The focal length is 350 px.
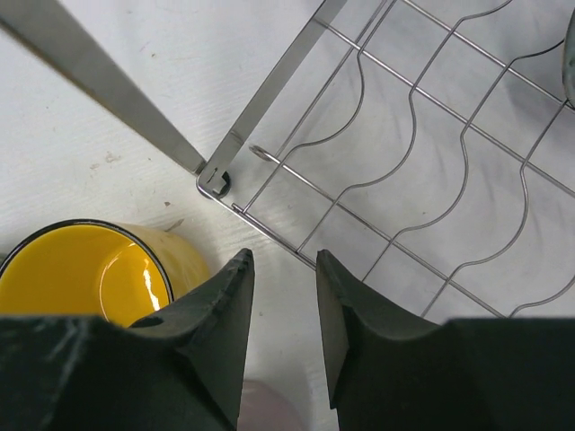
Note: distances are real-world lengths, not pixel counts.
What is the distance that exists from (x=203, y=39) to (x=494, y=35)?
21.3 cm

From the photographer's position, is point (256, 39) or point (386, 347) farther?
point (256, 39)

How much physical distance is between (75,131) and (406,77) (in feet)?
0.801

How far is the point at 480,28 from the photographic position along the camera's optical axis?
0.253 metres

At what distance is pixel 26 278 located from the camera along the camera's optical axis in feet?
0.567

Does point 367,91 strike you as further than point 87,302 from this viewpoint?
Yes

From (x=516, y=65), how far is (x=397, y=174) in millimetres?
119

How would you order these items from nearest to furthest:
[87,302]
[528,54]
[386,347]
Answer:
1. [386,347]
2. [87,302]
3. [528,54]

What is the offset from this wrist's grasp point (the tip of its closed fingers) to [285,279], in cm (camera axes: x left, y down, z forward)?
(0.1, 2.5, 9.3)

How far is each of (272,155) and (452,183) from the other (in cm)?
12.8

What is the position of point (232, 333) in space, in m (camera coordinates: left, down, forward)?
(0.015, 0.030, 0.091)

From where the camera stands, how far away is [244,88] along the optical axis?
0.831 feet

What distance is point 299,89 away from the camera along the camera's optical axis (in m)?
0.252

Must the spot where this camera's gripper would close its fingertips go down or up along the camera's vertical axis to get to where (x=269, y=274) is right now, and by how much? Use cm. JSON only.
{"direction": "down", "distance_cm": 2.1}

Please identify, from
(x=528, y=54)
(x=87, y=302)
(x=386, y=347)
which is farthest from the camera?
(x=528, y=54)

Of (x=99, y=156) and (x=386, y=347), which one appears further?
(x=99, y=156)

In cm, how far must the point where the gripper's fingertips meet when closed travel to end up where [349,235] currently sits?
10.5

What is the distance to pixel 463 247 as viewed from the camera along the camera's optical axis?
0.242 metres

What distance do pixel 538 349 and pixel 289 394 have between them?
23.2 centimetres

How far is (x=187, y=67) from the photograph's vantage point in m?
0.255

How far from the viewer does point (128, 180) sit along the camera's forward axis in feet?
0.820

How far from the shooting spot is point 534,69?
0.820 feet

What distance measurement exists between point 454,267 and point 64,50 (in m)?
0.246

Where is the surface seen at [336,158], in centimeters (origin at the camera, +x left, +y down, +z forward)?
(-3.4, -4.2, 24.8)

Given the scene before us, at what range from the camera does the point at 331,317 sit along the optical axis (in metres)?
0.103

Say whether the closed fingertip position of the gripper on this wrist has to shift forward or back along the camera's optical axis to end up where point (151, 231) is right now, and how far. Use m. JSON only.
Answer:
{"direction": "forward", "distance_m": 0.050}

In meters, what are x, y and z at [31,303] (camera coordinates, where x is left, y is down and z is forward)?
(0.134, 0.045, 0.180)
